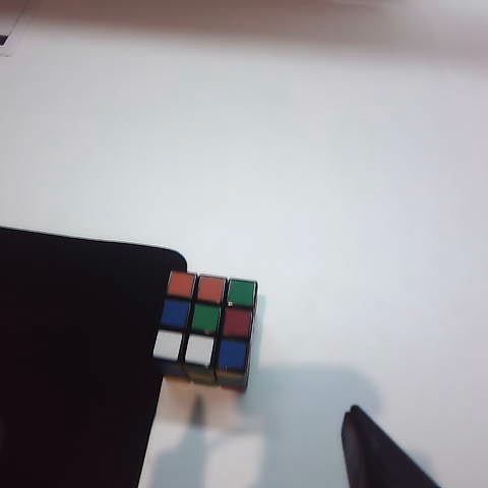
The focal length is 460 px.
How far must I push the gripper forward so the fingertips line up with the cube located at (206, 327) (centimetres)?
About 14.5 centimetres.

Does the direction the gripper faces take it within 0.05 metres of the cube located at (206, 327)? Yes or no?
No.

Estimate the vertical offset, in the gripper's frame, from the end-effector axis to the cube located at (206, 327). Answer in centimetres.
10.4 centimetres down.

